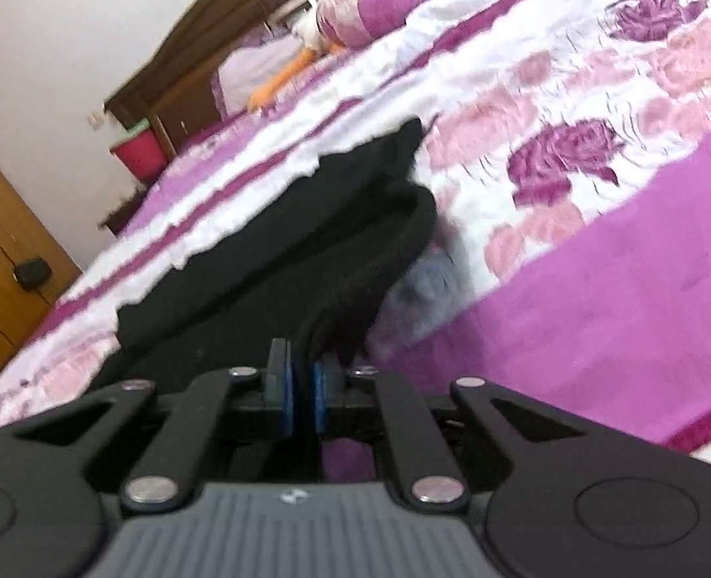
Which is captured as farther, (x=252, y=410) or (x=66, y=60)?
(x=66, y=60)

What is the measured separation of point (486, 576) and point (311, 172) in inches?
21.71

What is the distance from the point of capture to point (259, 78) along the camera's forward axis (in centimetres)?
192.9

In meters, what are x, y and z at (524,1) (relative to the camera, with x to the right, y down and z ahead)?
(0.248, -0.387, 0.567)

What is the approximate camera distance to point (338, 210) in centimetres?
40.8

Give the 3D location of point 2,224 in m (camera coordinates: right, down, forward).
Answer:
(-2.018, -0.323, 2.271)

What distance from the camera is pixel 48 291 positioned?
2.42 metres

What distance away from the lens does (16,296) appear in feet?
7.20

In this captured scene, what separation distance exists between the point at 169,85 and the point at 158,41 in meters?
0.24

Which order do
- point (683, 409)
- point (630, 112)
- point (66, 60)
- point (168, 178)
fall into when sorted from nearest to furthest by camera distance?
point (683, 409)
point (630, 112)
point (168, 178)
point (66, 60)

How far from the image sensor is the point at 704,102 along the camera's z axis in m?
0.25

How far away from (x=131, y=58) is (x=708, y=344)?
2.60 m

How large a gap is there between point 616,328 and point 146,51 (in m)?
2.51

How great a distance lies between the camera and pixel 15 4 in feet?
6.09

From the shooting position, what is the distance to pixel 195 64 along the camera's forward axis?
6.814 feet

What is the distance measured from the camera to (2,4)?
6.051 feet

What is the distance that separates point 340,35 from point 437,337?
123.5 cm

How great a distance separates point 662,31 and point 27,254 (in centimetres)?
298.7

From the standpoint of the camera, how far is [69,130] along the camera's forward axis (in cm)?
228.3

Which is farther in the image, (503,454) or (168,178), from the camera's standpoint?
(168,178)

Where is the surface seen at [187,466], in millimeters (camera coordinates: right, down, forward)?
(-23, 26, 63)

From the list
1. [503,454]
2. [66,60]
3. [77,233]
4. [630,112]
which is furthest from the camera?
[77,233]
